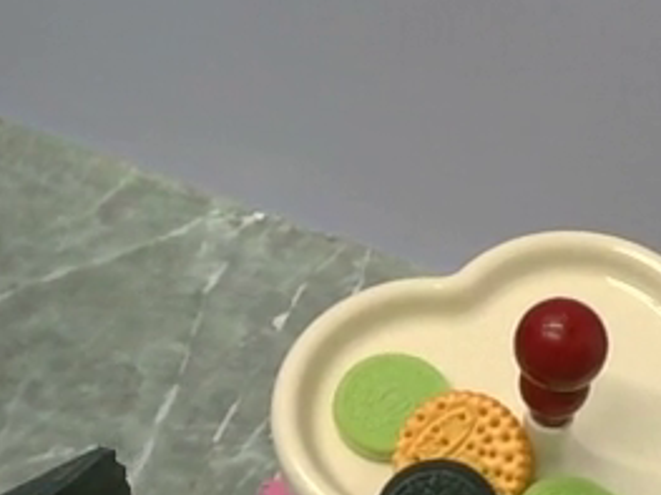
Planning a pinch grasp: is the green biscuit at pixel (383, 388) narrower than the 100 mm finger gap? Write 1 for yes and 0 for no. 1
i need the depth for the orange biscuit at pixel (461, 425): About 346 mm.
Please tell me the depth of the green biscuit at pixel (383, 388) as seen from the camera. About 376 mm.
